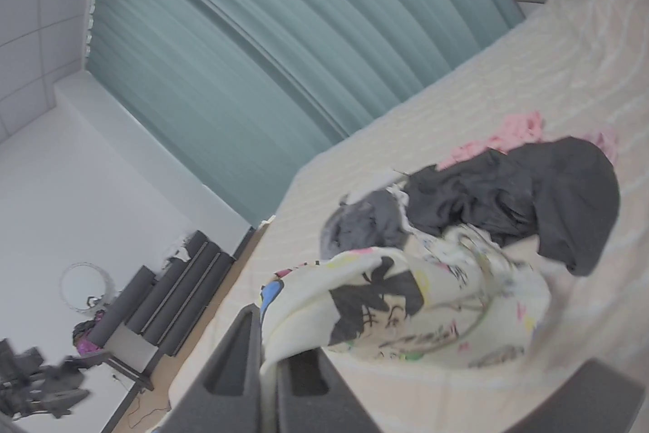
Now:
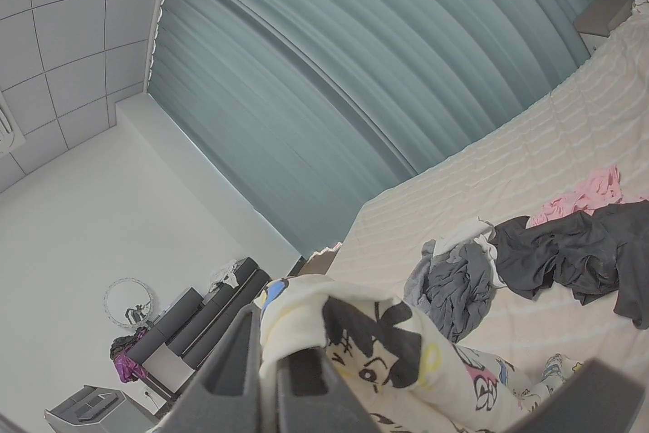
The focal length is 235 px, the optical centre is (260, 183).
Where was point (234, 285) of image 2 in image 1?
[186, 259]
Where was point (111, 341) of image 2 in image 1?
[73, 328]
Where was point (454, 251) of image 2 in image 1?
[366, 200]
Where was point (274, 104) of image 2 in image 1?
[211, 75]
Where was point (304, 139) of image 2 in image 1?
[241, 108]
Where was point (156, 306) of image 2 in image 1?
[111, 288]
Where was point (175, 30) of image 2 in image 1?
[112, 4]
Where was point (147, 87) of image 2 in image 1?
[85, 64]
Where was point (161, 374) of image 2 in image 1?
[124, 354]
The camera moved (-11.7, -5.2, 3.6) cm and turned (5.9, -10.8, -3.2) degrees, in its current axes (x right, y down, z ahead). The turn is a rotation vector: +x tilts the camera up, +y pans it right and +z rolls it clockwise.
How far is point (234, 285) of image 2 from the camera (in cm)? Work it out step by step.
In image 1: (186, 259)
Lens distortion: small
Without the rotation = (186, 259) rotated by (-5.9, 10.8, 3.2) degrees = (226, 280)
Parallax in x = 226 - 234 = -8 px, too small to triangulate
Estimated depth: about 223.3 cm
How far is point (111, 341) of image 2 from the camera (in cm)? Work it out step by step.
In image 1: (73, 328)
Lens distortion: too large to triangulate
Estimated depth: about 178.0 cm
